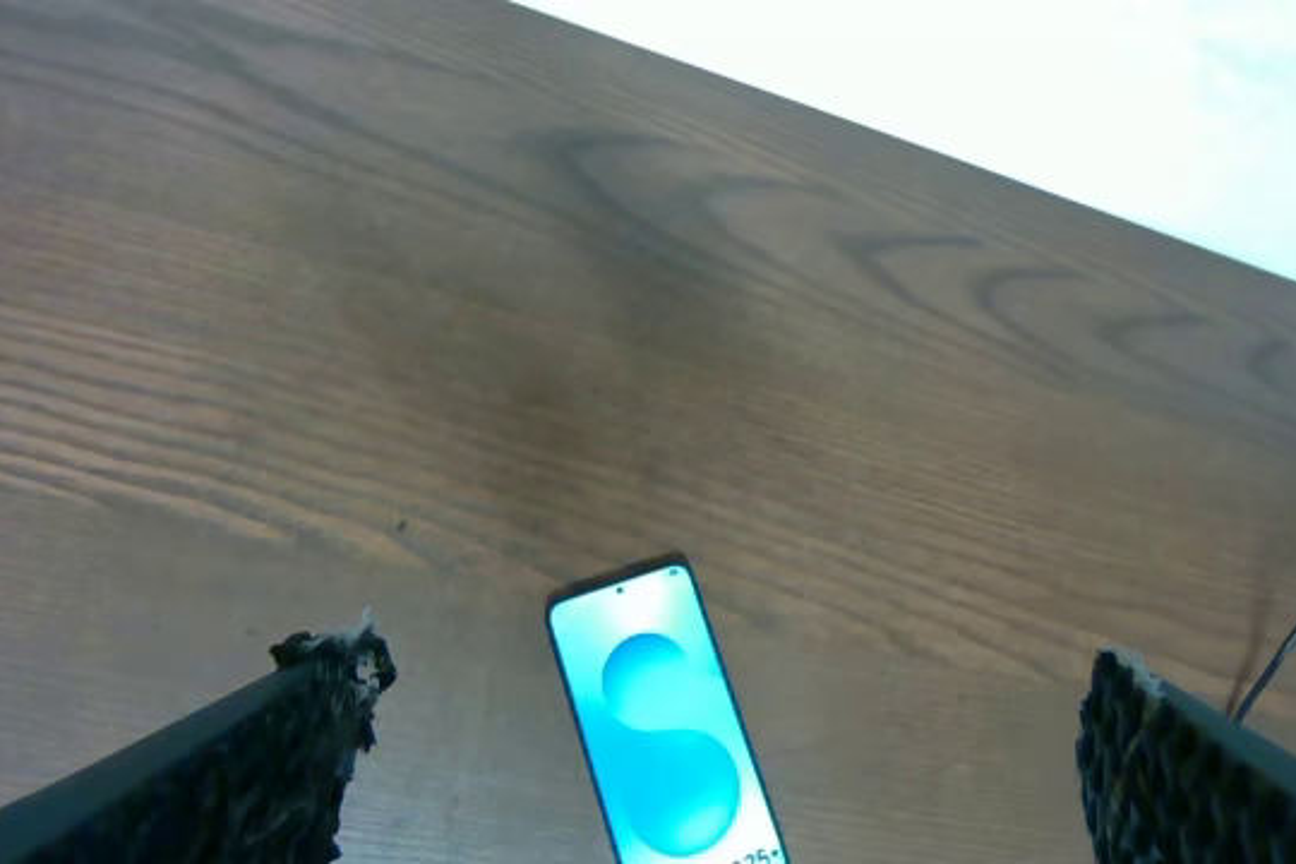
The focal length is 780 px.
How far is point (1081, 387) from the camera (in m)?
0.530
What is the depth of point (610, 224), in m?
0.460
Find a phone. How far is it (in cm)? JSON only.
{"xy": [682, 793], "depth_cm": 36.2}
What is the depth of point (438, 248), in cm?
42.3
